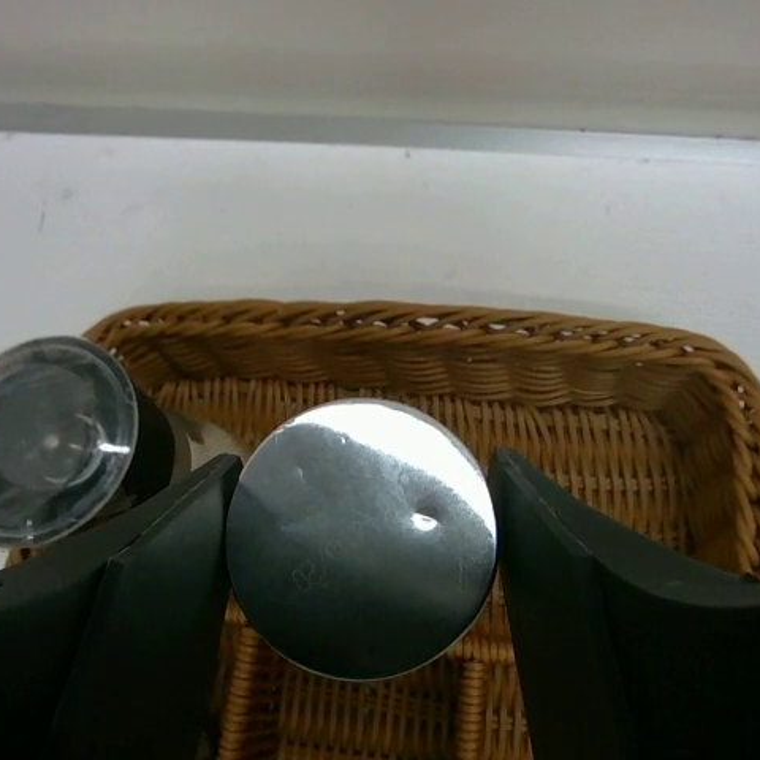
Q: distance between the silver-lidded shaker at (361, 547) and the grey-lidded jar at (37, 439)?
Close to 11.2cm.
Ignore everything else; how wide is the silver-lidded shaker?
Somewhere near 5.3cm.
Depth estimate for the grey-lidded jar, please.
Depth: 17.7cm.
